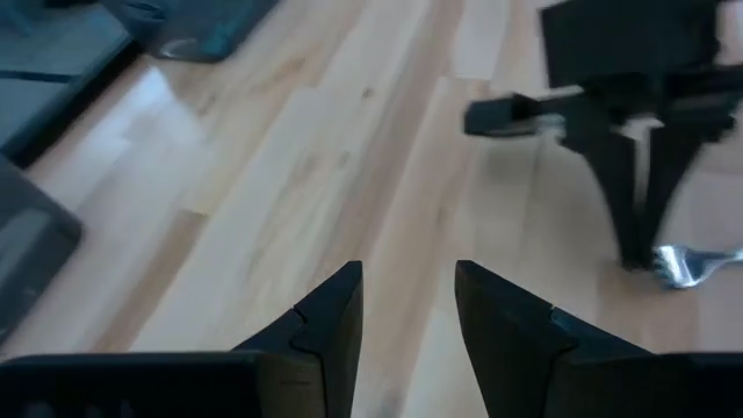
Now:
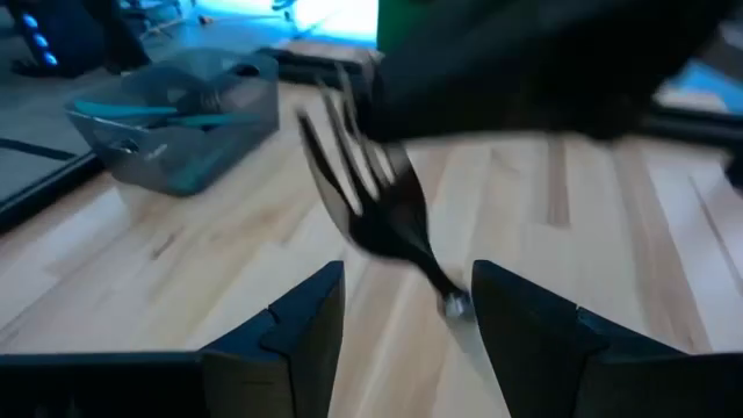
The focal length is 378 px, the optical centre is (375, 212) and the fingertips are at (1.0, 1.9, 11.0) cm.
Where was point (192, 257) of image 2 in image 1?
[235, 108]
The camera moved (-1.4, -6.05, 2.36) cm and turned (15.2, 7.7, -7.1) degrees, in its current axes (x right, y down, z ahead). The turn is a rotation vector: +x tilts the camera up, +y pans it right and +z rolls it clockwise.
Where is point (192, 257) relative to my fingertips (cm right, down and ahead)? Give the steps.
Match in image 1: (235, 108)
Lens distortion: small
Corrected for the turn = (235, 108) rotated by (-15.2, -7.7, 7.1) degrees = (190, 188)
Parallax in y = 188 - 257 = -69 px
Pixels from centre = 188 - 212 = -24 px
Depth = (focal length * move down - pixels from centre * move ahead) / parallax = (378 * (-6.05) - (-24) * 2.36) / (-69) = (-2286.9 - (-56.64)) / (-69) = -2230.26 / (-69) = 32.3 cm
Right of the camera ~ -15.8 cm
Down from the camera ~ 3.8 cm
Offset = (right, down, depth) - fingertips = (-15.8, 3.8, 32.3) - (1.0, 1.9, 11.0) = (-16.8, 1.9, 21.3) cm
Would the fingertips close on that exact spot? no
